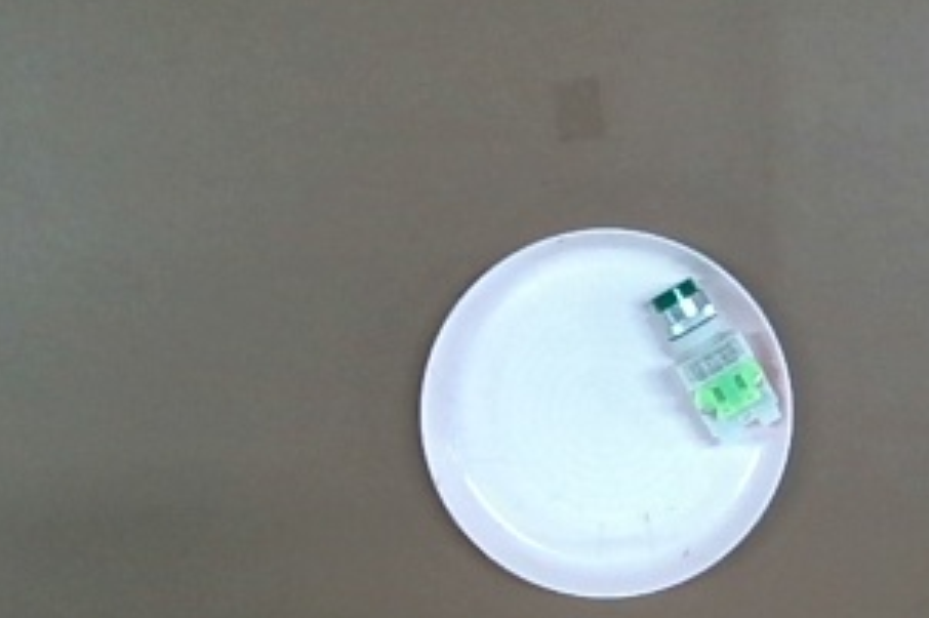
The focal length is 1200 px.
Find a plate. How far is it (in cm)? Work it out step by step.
Pixel: (570, 453)
Edge pixels: (607, 232), (607, 598)
Span in pixels = 598 - 232 = 366 px
True span ≈ 18.5 cm
Distance = focal length × true span / span in pixels = 1200 × 18.5 / 366 = 60.7 cm
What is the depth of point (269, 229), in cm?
59.5
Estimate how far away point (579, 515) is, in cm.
61.3
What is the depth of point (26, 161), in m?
0.587
